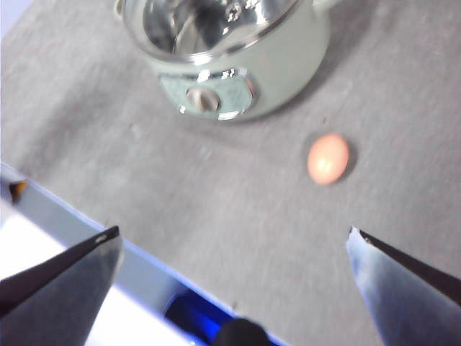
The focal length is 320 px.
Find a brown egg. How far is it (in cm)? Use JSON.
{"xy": [328, 154], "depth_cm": 36.2}
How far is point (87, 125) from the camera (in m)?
0.550
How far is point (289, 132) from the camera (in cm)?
42.7
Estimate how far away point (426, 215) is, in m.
0.340
